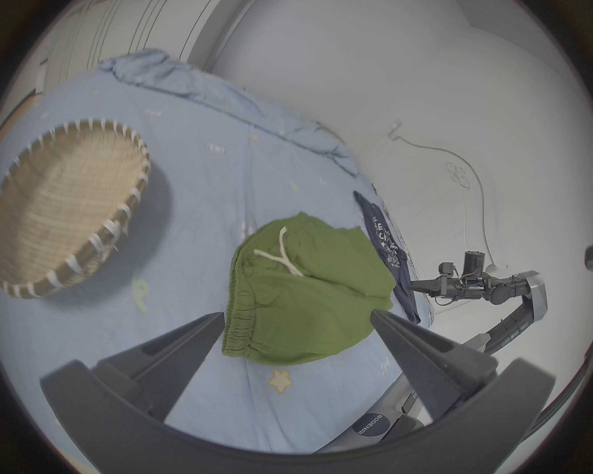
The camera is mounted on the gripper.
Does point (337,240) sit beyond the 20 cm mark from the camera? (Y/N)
Y

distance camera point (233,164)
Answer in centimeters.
34.5 cm

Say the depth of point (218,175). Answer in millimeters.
303 mm

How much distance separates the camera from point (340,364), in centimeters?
24.2 cm

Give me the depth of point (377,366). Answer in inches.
11.4 in

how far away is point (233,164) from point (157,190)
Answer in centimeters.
18.6 cm

